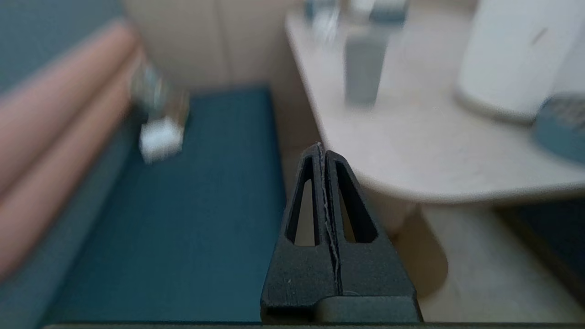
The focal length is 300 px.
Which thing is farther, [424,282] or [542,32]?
[424,282]

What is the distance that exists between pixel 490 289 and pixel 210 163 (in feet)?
3.27

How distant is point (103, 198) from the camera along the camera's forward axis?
0.84 m

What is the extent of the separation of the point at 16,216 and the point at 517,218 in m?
1.44

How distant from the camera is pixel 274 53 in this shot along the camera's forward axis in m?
1.41

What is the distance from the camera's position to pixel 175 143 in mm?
1028

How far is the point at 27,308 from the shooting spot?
1.813ft

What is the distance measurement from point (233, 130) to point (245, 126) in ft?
0.16

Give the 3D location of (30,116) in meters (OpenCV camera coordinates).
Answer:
(-0.522, -0.102, 0.587)

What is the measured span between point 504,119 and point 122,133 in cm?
104.8

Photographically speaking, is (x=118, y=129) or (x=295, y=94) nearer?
(x=118, y=129)

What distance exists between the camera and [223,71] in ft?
4.72

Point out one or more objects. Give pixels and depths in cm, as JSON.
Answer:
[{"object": "cup", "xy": [364, 68], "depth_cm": 51.5}]

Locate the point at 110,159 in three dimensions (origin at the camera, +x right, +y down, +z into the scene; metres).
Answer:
(-0.556, -0.027, 0.903)

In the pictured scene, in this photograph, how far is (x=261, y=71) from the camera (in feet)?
4.80

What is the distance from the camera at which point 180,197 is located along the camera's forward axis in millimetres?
829

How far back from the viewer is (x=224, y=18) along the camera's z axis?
4.231ft

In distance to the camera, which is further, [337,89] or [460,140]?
[337,89]
